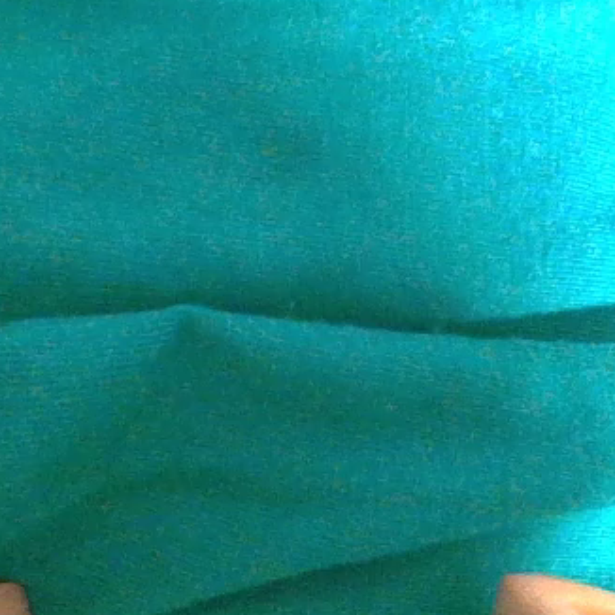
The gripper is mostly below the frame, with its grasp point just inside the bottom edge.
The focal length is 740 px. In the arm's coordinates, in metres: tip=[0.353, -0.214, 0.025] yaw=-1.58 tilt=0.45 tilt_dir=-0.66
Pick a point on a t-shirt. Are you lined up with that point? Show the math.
T-shirt: at (240, 455)
Going straight down, the gripper lands at: (260, 611)
Offset right in the image ≈ -0.003 m
Offset up in the image ≈ 0.022 m
Image right, in the arm's axes = (cos(yaw), sin(yaw)) = (cos(-1.58), sin(-1.58)) = (-0.009, -1.000)
Image up, in the arm's axes = (-sin(yaw), cos(yaw)) = (1.000, -0.009)
Move = offset right · image right + offset up · image up = -0.003 · (-0.009, -1.000) + 0.022 · (1.000, -0.009) = (0.022, 0.003) m
Target = tip + move = (0.353, -0.214) + (0.022, 0.003) = (0.375, -0.211) m
Distance to move = √(0.022² + 0.003²) = 0.022 m
Lined up (within 0.02 m)? 0.022 ≥ 0.02, so no
